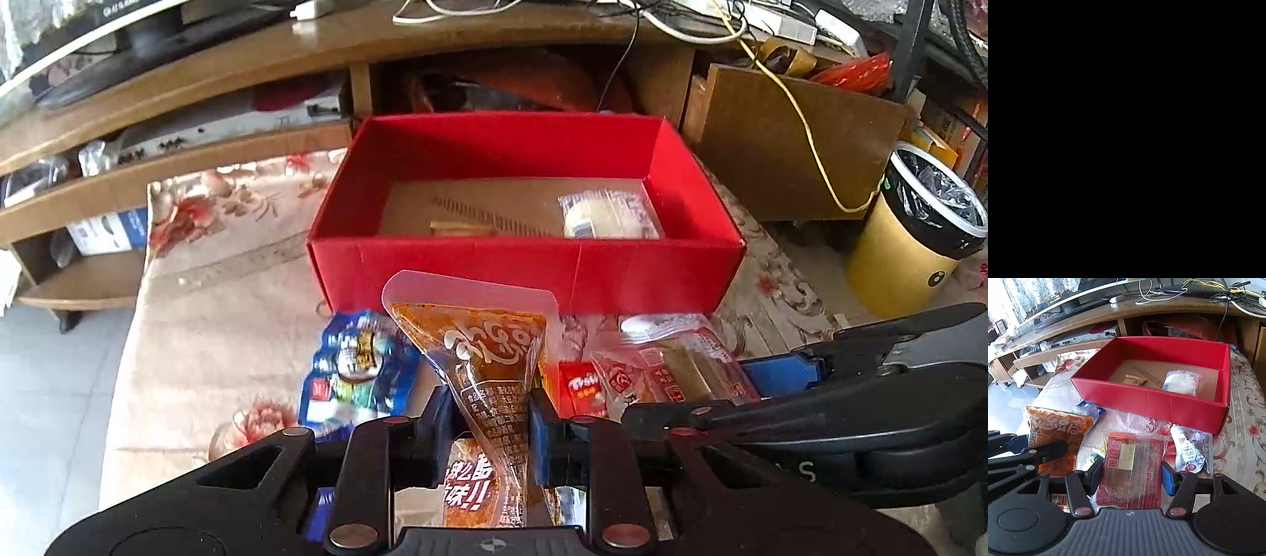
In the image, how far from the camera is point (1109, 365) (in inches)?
15.22

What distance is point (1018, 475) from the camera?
7.7 centimetres

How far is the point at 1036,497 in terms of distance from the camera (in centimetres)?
5.6

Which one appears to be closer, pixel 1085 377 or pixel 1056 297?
pixel 1085 377

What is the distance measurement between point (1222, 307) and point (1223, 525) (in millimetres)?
458

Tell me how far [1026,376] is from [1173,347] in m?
0.950

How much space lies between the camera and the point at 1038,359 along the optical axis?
0.628 m

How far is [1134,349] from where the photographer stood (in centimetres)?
39.3

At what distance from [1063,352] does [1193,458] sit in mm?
560

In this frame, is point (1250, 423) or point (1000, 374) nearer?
point (1250, 423)

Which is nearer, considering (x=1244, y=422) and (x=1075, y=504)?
(x=1075, y=504)

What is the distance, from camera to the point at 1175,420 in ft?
0.823

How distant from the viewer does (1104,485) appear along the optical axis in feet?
0.403

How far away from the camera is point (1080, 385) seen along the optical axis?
303 millimetres

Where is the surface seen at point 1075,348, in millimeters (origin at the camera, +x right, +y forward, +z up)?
(-178, 507, 240)

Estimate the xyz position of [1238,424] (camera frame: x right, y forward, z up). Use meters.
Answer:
(0.187, 0.224, -0.011)

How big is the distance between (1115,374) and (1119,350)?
7.4cm

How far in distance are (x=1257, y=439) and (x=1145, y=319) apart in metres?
0.465

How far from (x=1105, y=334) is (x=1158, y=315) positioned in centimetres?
18.2

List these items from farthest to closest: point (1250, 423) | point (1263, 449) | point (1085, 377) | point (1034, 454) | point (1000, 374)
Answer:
point (1000, 374), point (1085, 377), point (1250, 423), point (1263, 449), point (1034, 454)

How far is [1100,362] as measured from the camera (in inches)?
14.30

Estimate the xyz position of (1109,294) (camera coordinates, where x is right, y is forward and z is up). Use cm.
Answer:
(-10.0, 68.6, 67.6)

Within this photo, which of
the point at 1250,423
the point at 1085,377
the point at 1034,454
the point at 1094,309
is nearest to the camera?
the point at 1034,454
